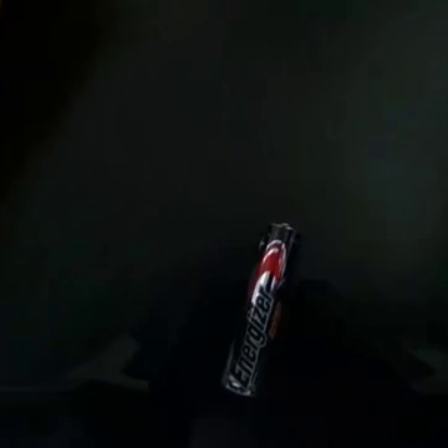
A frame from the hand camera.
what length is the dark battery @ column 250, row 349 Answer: 4.3 centimeters.
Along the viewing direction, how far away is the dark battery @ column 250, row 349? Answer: 9.7 centimeters.
